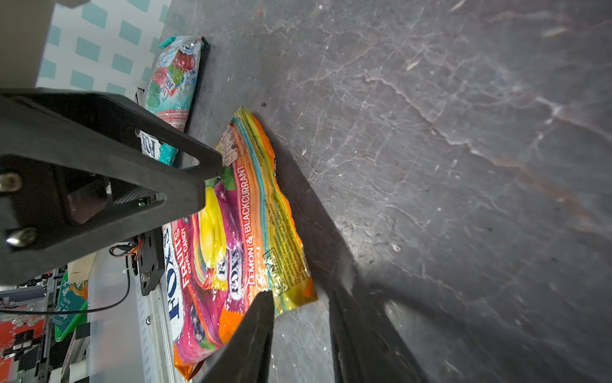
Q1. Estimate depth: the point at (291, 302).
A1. 10.4cm

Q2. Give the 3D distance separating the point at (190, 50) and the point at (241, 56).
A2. 8.7cm

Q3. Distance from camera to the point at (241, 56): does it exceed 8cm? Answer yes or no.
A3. yes

